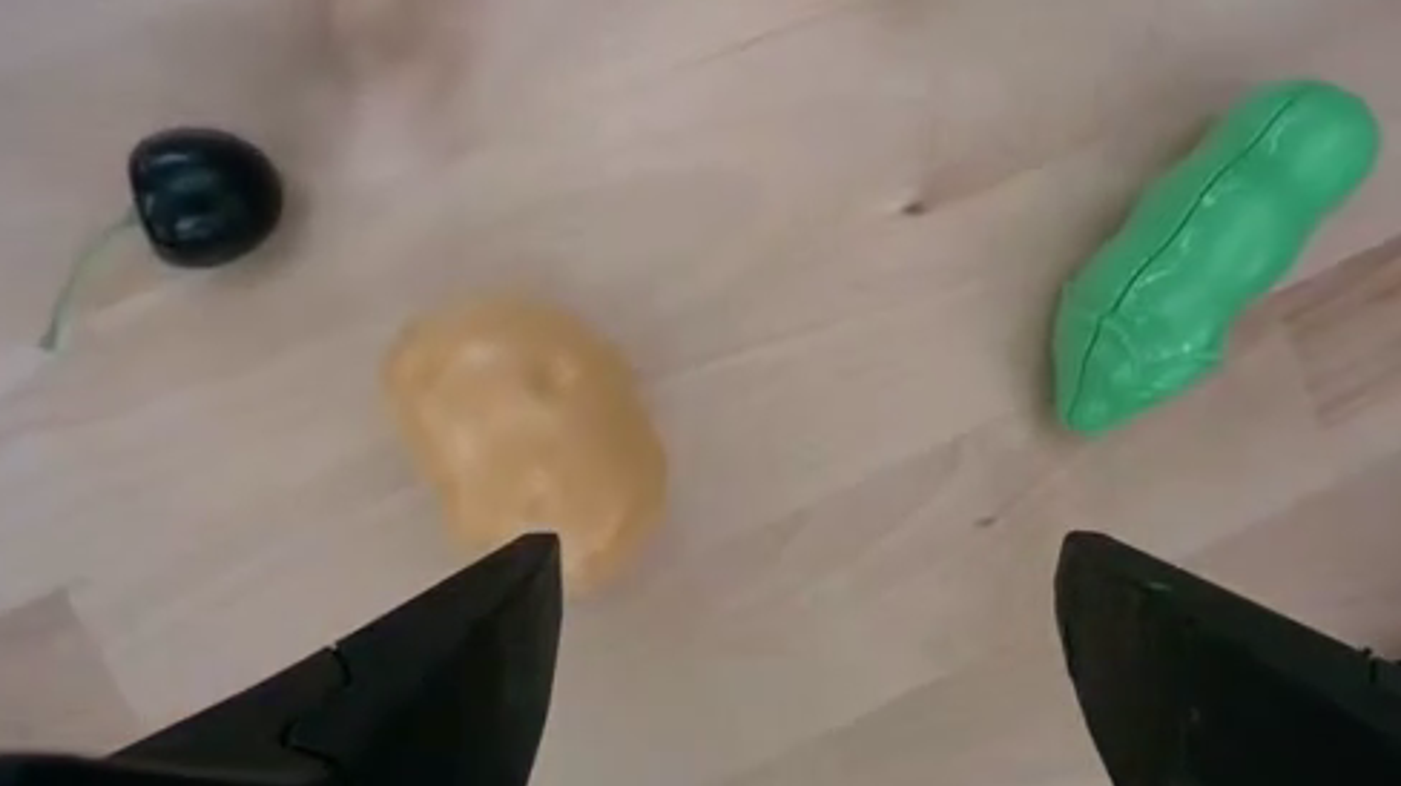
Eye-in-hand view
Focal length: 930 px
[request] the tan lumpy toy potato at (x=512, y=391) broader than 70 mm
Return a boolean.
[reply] false
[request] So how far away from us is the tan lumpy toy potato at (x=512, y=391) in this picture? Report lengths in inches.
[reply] Measured from the camera, the tan lumpy toy potato at (x=512, y=391) is 5.8 in away.
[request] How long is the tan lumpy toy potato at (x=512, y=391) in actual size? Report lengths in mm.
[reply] The actual length of the tan lumpy toy potato at (x=512, y=391) is close to 52 mm.
